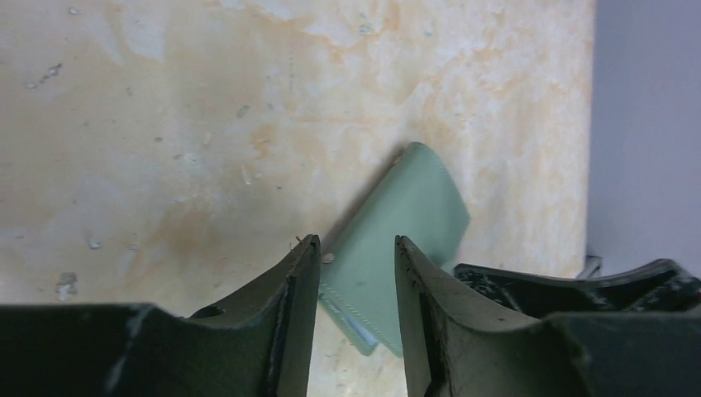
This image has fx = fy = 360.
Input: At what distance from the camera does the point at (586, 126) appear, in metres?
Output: I'd say 0.488 meters.
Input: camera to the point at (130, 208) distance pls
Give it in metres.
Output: Looks like 0.122 meters.
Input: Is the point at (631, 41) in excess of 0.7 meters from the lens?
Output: Nope.
